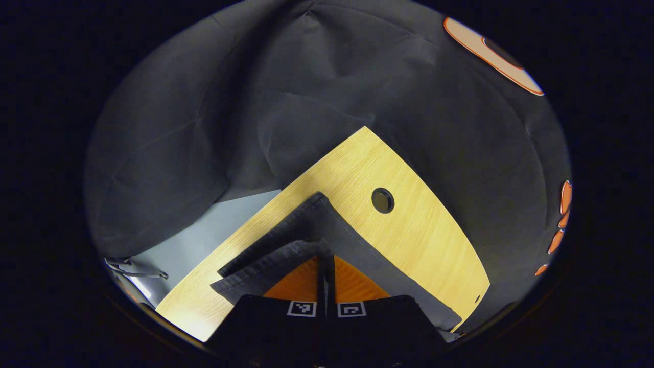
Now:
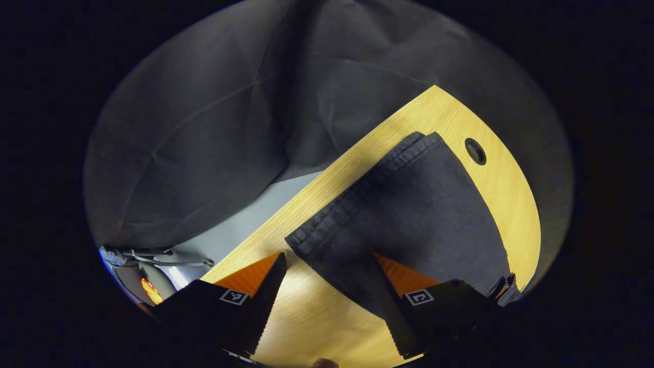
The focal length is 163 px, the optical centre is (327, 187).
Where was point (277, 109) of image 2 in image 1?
[216, 141]
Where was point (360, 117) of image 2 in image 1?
[293, 149]
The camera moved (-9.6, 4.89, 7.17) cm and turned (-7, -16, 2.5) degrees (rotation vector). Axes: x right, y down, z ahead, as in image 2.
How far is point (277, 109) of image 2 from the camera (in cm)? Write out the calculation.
Match in image 1: (216, 141)
Lens distortion: too large to triangulate
Depth by eye: about 42.0 cm
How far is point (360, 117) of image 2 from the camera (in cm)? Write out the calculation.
Match in image 1: (293, 149)
Lens distortion: too large to triangulate
Depth by eye: about 55.5 cm
